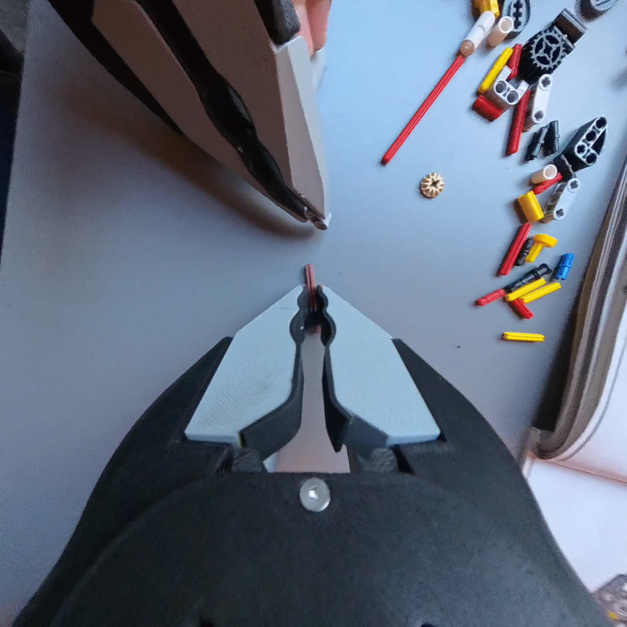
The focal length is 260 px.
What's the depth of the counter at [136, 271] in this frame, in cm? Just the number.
14.8
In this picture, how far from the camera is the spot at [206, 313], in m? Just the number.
0.154
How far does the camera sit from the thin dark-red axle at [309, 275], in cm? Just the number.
15.1
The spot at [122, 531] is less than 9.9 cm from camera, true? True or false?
true
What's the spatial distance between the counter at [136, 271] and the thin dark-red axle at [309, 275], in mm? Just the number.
98
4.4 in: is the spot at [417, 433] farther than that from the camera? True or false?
false
